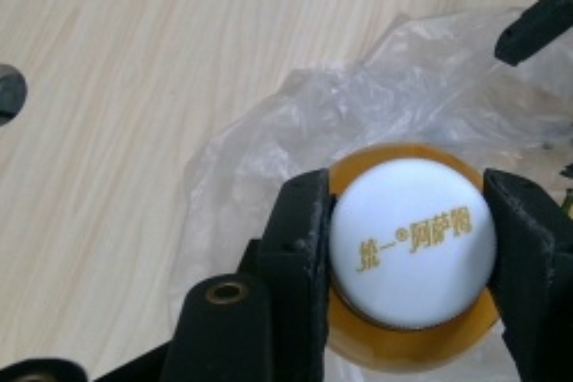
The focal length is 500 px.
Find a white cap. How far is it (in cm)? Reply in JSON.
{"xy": [413, 231], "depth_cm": 9.1}
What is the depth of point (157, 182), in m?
0.341
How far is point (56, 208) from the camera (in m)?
0.341
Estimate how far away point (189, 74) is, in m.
0.355
